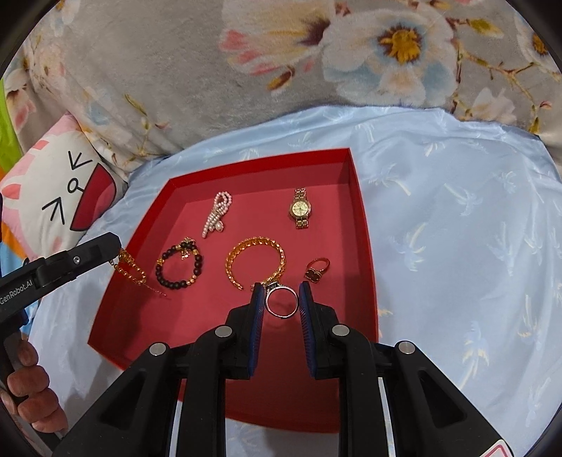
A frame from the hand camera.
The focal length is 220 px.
Input: Would you say the spot at pixel (158, 180) lies more than 50 cm from where the camera is?
Output: no
Input: camera distance: the spot at pixel (216, 77) less than the spot at pixel (241, 283)?
Output: no
Input: Estimate the camera's range to the spot at pixel (433, 156).
Output: Approximately 20.7 cm.
Input: From this vantage point, how far off is the spot at pixel (410, 221)?
Output: Around 18.6 cm.
Input: How far does the spot at pixel (262, 343) sit from the spot at pixel (216, 77)?
Output: approx 37.5 cm
